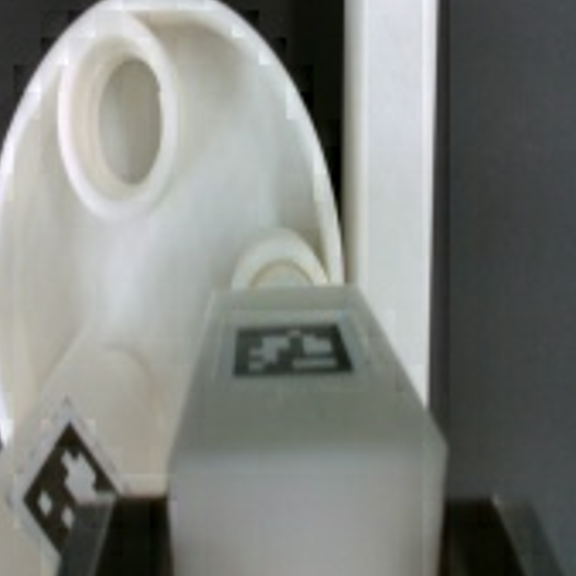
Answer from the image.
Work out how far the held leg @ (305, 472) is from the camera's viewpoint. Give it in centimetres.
8 cm
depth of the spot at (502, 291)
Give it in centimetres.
18 cm
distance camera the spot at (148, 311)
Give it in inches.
7 in
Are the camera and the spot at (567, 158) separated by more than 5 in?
yes
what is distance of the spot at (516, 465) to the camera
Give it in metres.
0.19 m
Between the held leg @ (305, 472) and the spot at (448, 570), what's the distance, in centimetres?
2 cm
